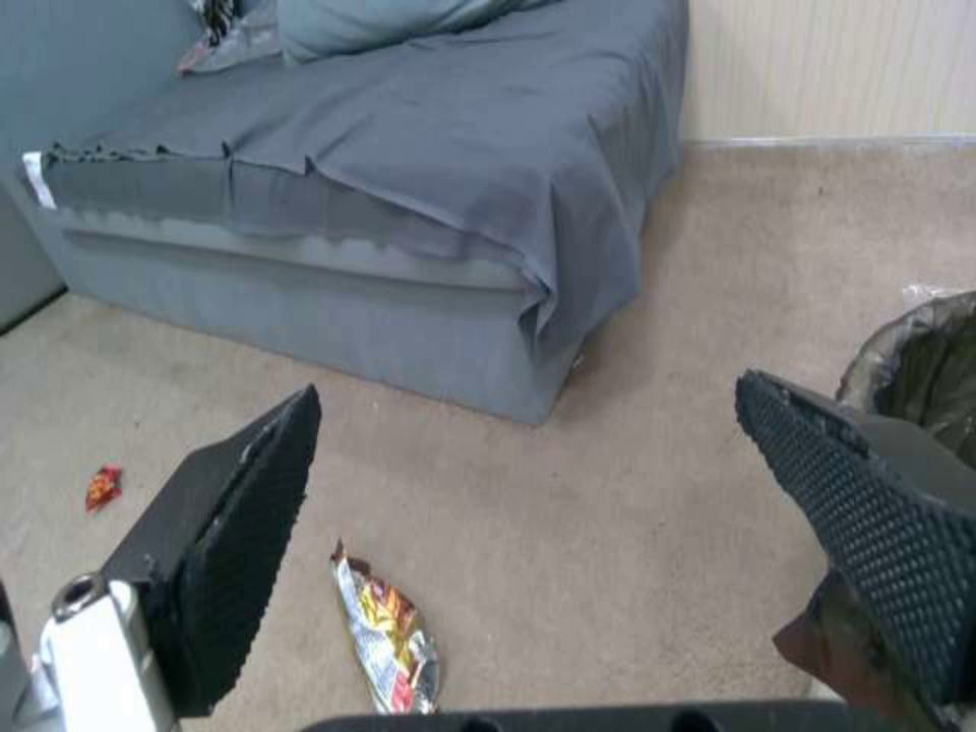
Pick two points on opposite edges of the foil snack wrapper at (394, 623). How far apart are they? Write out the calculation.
True size ~ 7.8 cm
Endpoints: (352, 637), (421, 615)
Size in the image = sqrt((421 - 352)**2 + (637 - 615)**2) = 72 px
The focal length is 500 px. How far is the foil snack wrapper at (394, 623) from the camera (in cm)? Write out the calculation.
Distance = focal length * true size / size in the image = 500 * 7.8 / 72 = 54.2 cm
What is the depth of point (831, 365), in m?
0.680
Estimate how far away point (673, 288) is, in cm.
85.3
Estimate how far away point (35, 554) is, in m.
0.677
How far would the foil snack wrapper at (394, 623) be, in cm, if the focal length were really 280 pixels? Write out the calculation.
Distance = focal length * true size / size in the image = 280 * 7.8 / 72 = 30.3 cm
